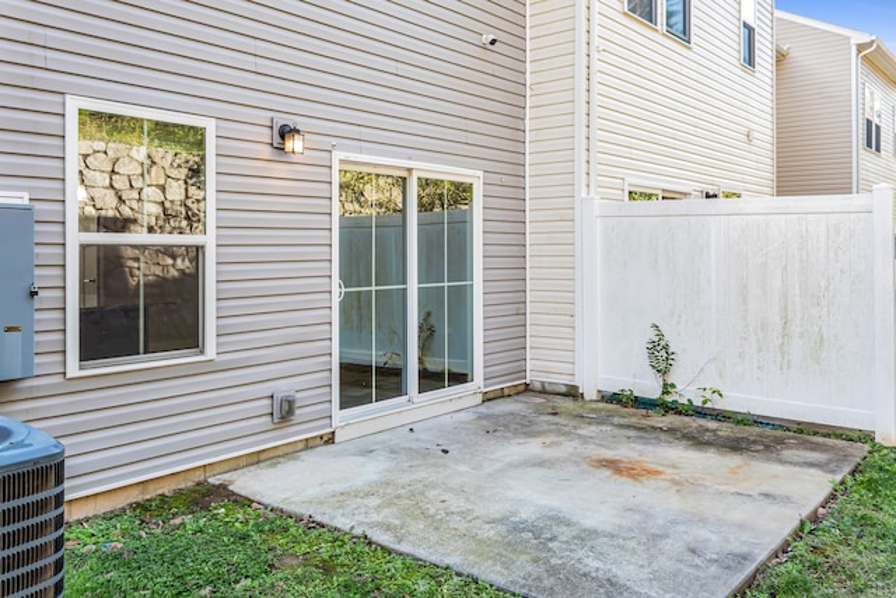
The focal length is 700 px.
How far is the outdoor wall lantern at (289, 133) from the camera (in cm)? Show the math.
Endpoints: (287, 120), (287, 153)
True size ≈ 22.4 cm
Size in pixels = 153 − 120 = 33 px
Distance from the camera = focal length × true size / size in pixels = 700 × 22.4 / 33 = 475.2 cm
